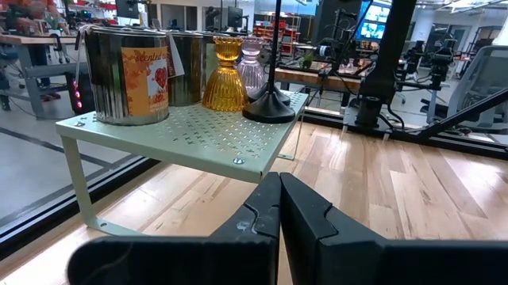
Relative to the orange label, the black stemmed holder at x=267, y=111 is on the right in the image.
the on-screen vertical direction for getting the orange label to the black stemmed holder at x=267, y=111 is down
